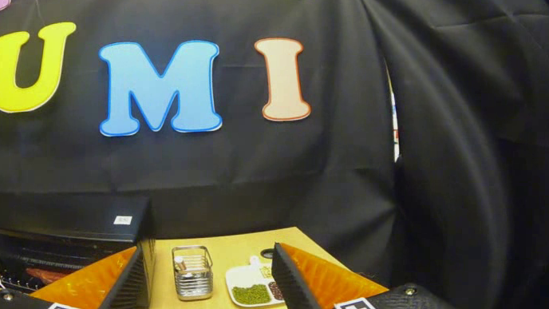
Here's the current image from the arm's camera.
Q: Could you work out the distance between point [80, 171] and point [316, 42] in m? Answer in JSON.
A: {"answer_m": 0.857}
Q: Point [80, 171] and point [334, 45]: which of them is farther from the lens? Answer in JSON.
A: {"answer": "point [334, 45]"}
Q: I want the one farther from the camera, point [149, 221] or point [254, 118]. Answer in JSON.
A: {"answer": "point [254, 118]"}
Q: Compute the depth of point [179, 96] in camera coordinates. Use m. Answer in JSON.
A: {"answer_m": 0.631}
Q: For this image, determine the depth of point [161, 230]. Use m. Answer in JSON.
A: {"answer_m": 0.643}
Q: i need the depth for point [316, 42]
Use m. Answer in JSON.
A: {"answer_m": 0.777}
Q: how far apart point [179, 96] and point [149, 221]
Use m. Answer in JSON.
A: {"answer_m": 0.377}
